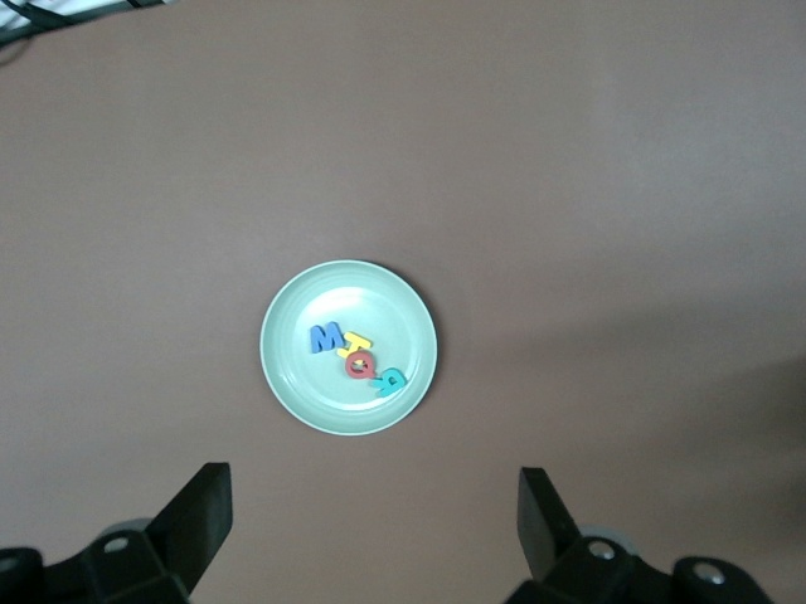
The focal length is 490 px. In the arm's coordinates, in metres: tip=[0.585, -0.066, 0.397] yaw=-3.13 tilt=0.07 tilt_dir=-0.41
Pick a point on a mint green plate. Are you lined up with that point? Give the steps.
Mint green plate: at (357, 295)
Going straight down, the gripper lands at: (420, 341)
Gap right in the image ≈ -0.073 m
Gap up in the image ≈ 0.053 m
Image right, in the arm's axes = (cos(yaw), sin(yaw)) = (cos(-3.13), sin(-3.13)) = (-1.000, -0.012)
Image up, in the arm's axes = (-sin(yaw), cos(yaw)) = (0.012, -1.000)
Move = gap right · image right + gap up · image up = -0.073 · (-1.000, -0.012) + 0.053 · (0.012, -1.000) = (0.074, -0.052) m
Target = tip + move = (0.585, -0.066) + (0.074, -0.052) = (0.659, -0.118) m
Length of the move = √(0.074² + (-0.052)²) = 0.090 m
Lined up (within 0.02 m)? 0.090 ≥ 0.02, so no
